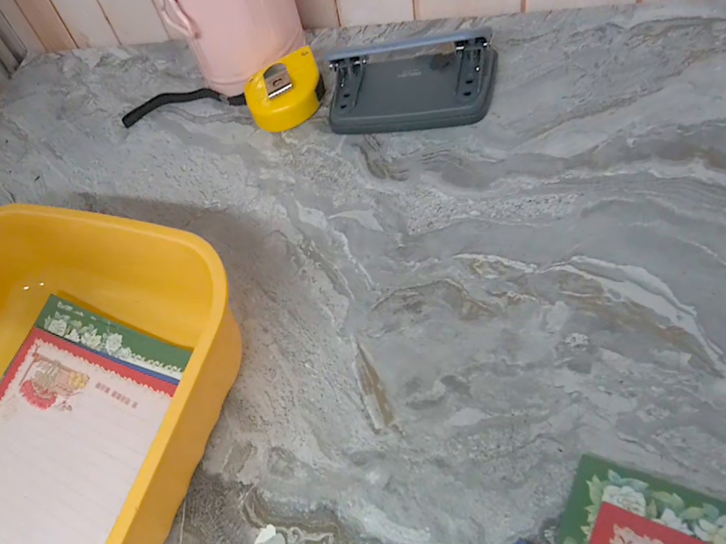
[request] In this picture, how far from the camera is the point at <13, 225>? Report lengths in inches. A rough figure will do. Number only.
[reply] 15
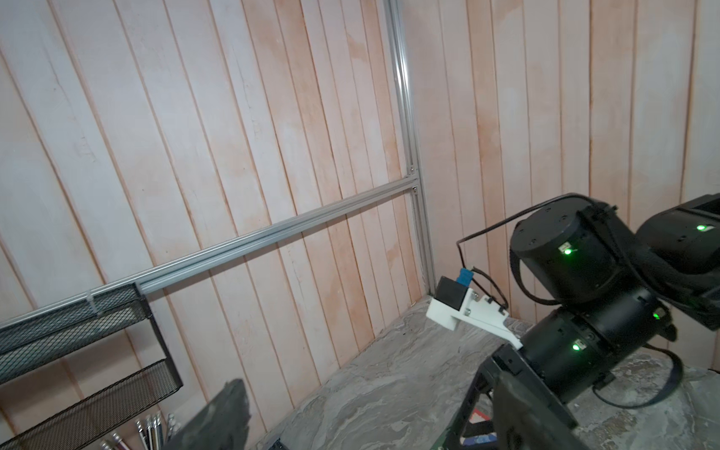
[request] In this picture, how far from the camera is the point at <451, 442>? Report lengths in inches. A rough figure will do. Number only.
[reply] 9
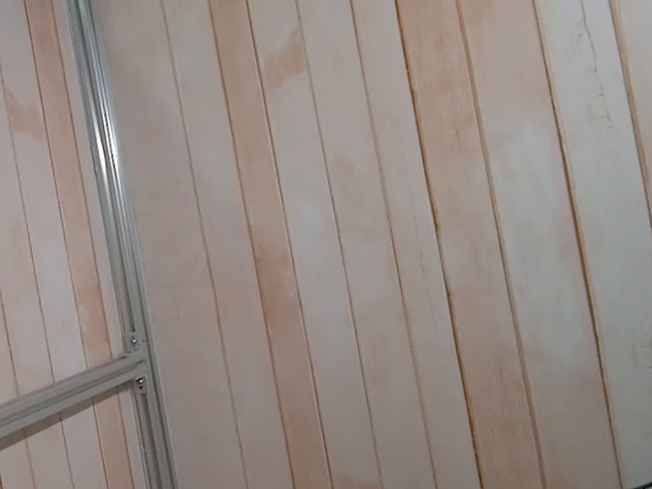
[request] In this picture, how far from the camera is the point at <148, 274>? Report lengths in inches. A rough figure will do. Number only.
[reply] 37
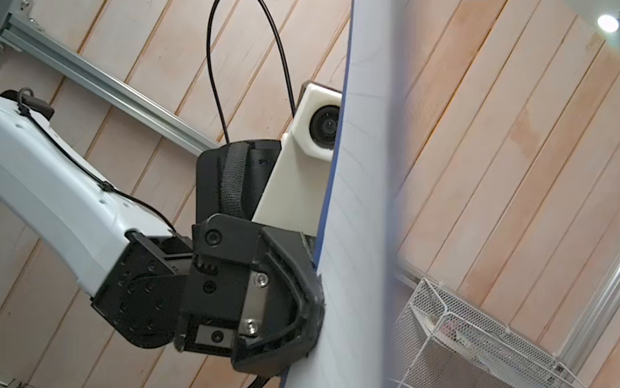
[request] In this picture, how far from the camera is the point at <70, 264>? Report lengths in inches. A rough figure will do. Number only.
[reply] 13
